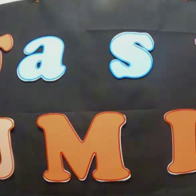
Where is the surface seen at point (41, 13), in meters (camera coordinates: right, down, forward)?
(-0.318, -0.469, 1.002)

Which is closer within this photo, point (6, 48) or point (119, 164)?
point (119, 164)

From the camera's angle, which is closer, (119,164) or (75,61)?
(119,164)

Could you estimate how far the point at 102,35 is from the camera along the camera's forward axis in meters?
0.933

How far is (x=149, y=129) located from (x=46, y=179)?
0.473 meters

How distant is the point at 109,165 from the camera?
789mm

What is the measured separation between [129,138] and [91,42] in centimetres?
48.7

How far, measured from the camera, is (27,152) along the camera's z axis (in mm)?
840

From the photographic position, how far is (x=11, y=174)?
2.743ft

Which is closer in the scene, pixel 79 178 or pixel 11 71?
pixel 79 178

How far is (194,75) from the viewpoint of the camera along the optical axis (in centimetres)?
85.2

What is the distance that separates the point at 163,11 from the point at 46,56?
58.6 centimetres

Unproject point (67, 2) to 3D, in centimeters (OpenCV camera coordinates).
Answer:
(-19.7, -53.5, 100.6)

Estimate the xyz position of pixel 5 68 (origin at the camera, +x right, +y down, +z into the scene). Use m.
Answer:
(-0.438, -0.153, 0.939)

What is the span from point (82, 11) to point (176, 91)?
61.7 centimetres

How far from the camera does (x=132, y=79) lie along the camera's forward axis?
2.838 feet

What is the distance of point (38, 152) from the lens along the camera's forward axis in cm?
83.4

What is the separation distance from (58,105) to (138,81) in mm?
337

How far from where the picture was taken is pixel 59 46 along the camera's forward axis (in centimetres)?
93.7

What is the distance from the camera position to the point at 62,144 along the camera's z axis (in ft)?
2.704

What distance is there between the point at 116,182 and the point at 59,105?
1.306ft
